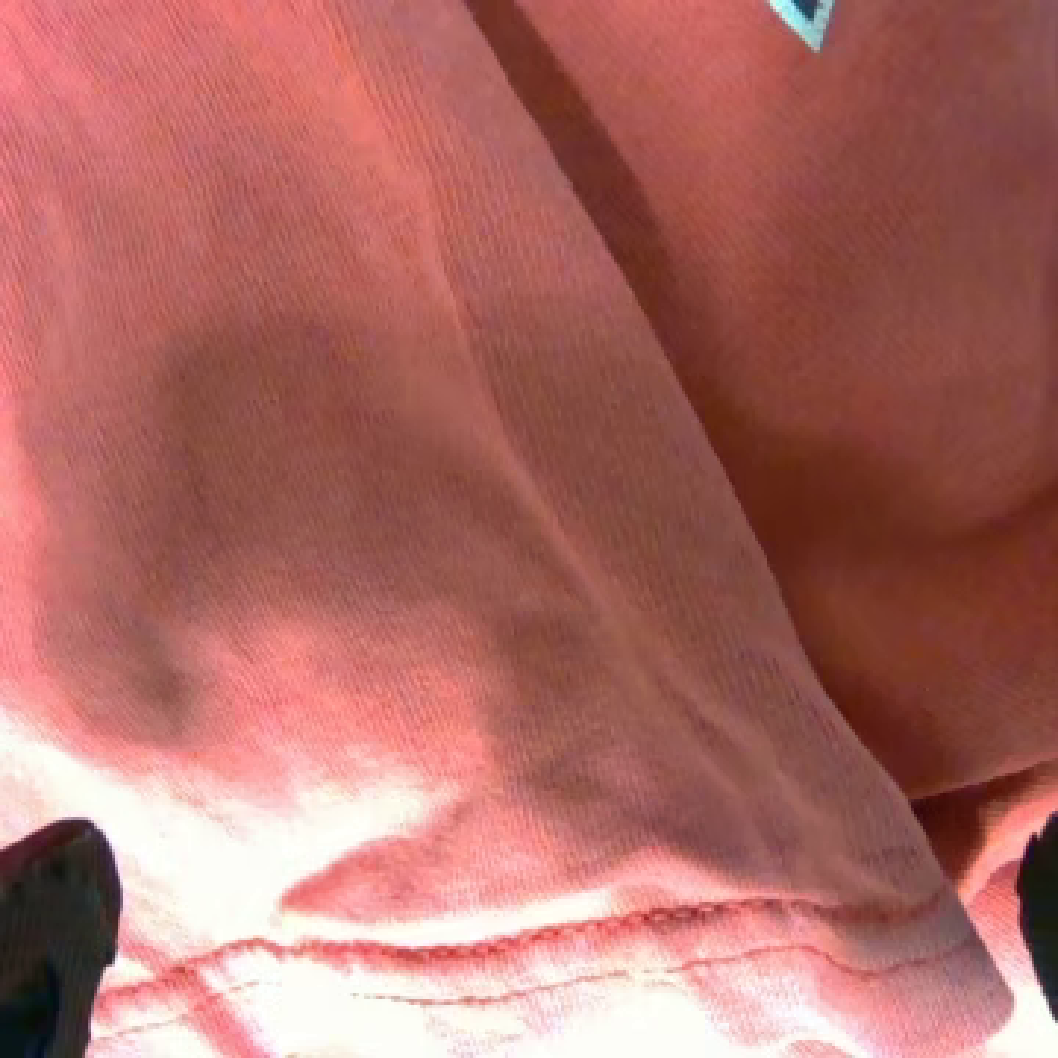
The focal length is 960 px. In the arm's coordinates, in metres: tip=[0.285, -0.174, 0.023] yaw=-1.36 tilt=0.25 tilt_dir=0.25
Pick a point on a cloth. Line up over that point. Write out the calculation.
Cloth: pixel (542, 465)
Spot straight below the gripper: (564, 826)
Offset right in the image ~ -0.003 m
Offset up in the image ~ 0.038 m
Image right, in the arm's axes = (cos(yaw), sin(yaw)) = (cos(-1.36), sin(-1.36)) = (0.209, -0.978)
Image up, in the arm's axes = (-sin(yaw), cos(yaw)) = (0.978, 0.209)
Move = offset right * image right + offset up * image up = -0.003 * (0.209, -0.978) + 0.038 * (0.978, 0.209) = (0.037, 0.011) m
New position = tip + move = (0.285, -0.174) + (0.037, 0.011) = (0.322, -0.163) m
Length of the move = sqrt(0.037**2 + 0.011**2) = 0.039 m
Lined up already (within 0.02 m)? 0.039 >= 0.02, so no
